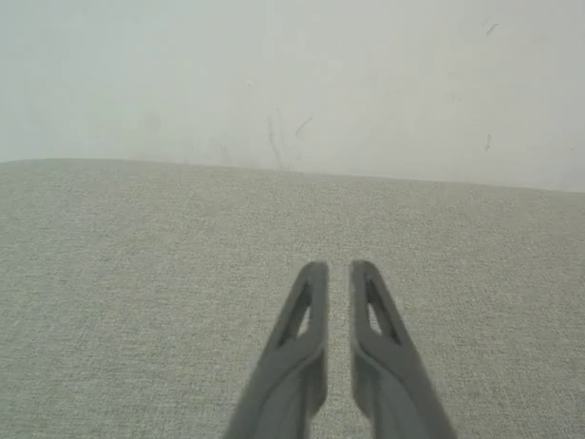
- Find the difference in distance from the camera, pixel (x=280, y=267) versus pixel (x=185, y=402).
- Pixel (x=280, y=267) is 3.3 in farther back.
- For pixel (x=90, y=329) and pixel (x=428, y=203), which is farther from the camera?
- Pixel (x=428, y=203).
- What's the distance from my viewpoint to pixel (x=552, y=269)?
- It's roughly 11.5 in from the lens.
